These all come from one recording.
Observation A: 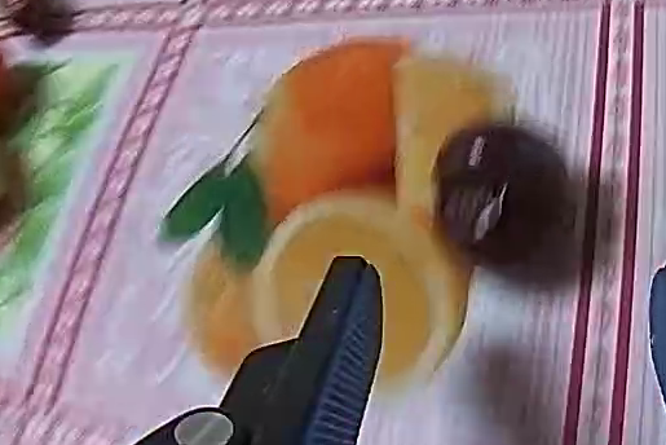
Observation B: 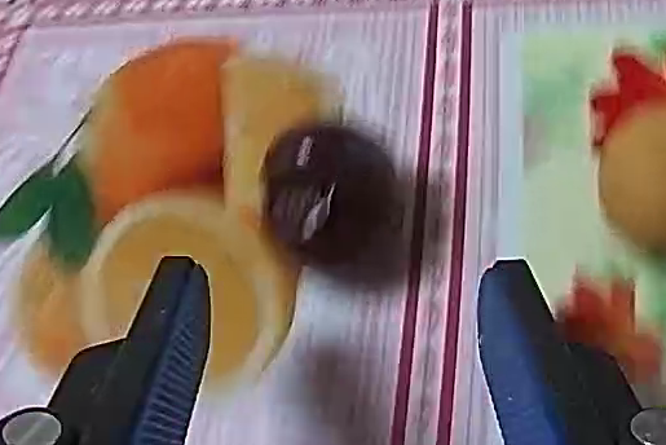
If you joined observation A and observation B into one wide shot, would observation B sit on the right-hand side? yes
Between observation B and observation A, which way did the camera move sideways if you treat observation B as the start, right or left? left
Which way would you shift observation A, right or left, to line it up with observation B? left
